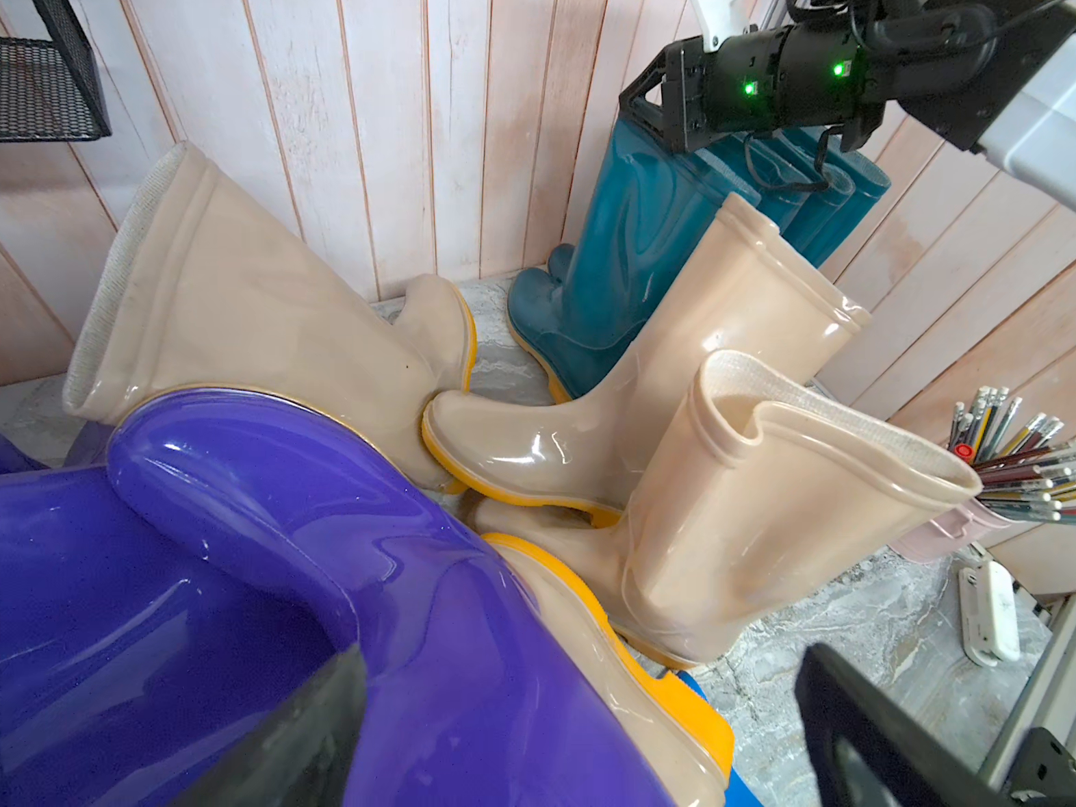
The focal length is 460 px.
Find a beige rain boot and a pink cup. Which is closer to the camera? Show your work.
Beige rain boot: pixel (567, 454), depth ~ 36.9 cm
Pink cup: pixel (959, 526), depth ~ 46.7 cm
Comparison: 36.9 < 46.7
Closer to the camera: beige rain boot
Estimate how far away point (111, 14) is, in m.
0.314
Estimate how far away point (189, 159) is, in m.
0.262
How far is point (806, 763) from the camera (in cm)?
38.3
